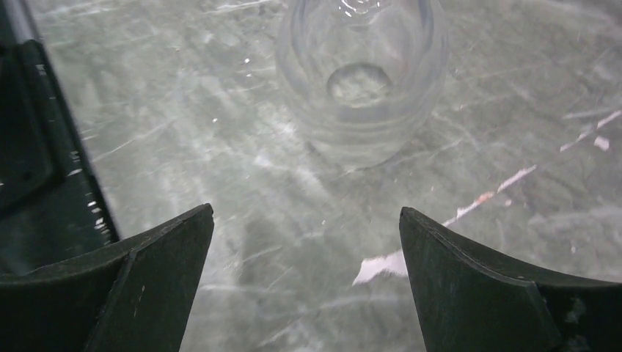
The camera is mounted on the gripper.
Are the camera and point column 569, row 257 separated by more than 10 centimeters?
yep

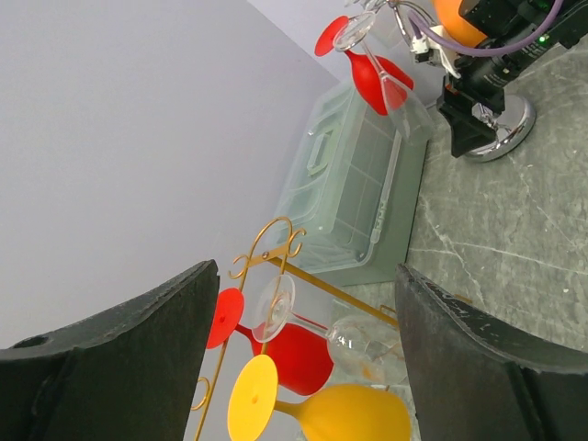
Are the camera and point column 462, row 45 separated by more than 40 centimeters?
yep

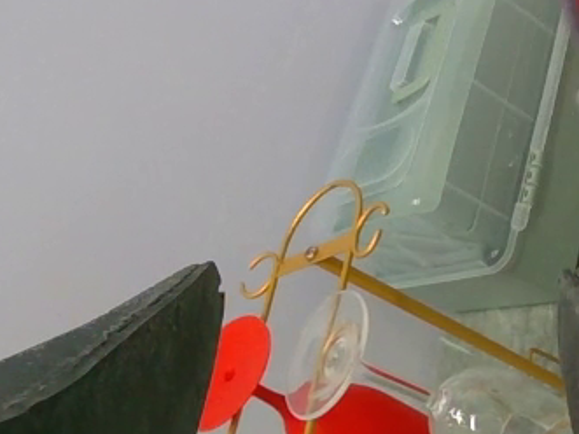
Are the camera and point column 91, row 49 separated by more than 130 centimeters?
nope

